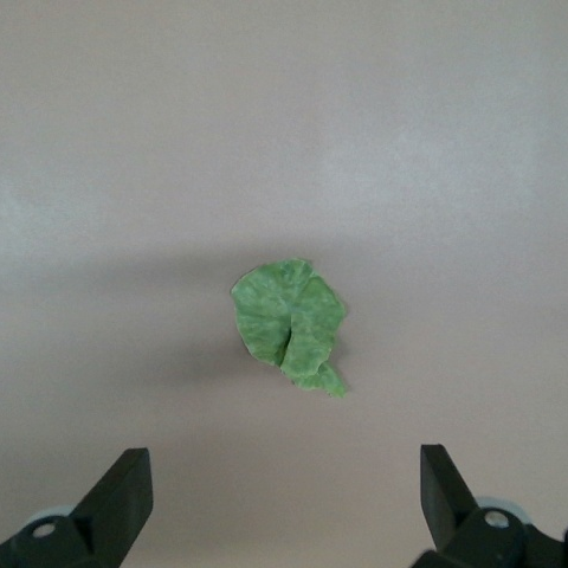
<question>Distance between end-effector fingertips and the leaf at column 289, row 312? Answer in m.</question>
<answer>0.29</answer>
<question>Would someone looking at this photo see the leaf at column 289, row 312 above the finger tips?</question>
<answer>yes</answer>
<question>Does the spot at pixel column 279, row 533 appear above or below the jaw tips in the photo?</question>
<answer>below</answer>
